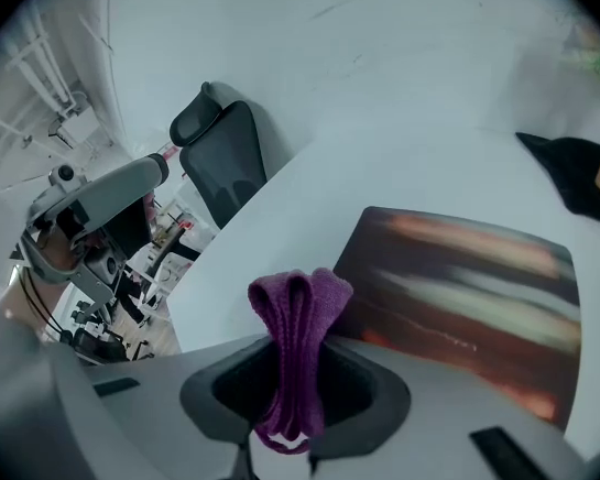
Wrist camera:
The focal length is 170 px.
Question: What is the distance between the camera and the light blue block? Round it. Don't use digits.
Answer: can't see any light blue block

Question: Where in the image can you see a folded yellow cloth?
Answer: not visible

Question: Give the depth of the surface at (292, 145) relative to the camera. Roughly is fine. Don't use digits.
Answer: five hundred seventy-two millimetres

